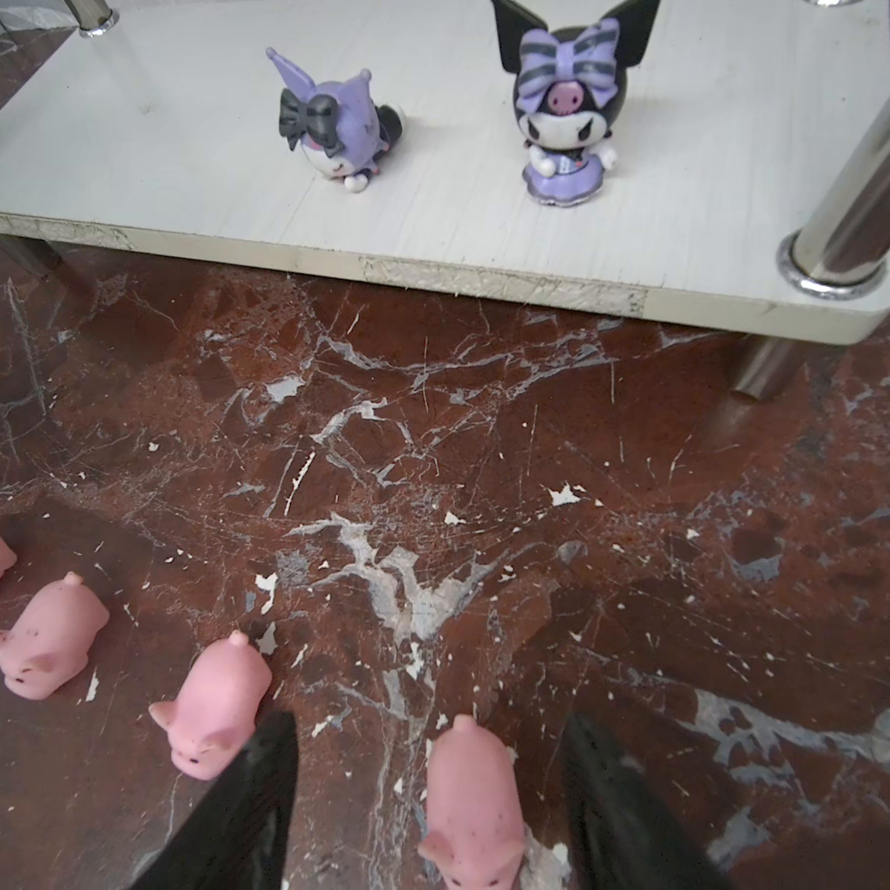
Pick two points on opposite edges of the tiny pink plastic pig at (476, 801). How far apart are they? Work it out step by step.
Physical size ≈ 3.1 cm
Opposite edges: (425, 801), (520, 801)
Apparent size = 520 - 425 = 95 px
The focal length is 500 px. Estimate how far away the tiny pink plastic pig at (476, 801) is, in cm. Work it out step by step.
Distance from the camera = focal length × physical size / apparent size = 500 × 3.1 / 95 = 16.3 cm
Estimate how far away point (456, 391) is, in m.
0.254
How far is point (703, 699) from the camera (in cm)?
18.0
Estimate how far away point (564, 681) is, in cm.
19.0
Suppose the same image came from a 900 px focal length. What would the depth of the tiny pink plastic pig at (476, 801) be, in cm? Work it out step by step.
Distance from the camera = focal length × physical size / apparent size = 900 × 3.1 / 95 = 29.4 cm
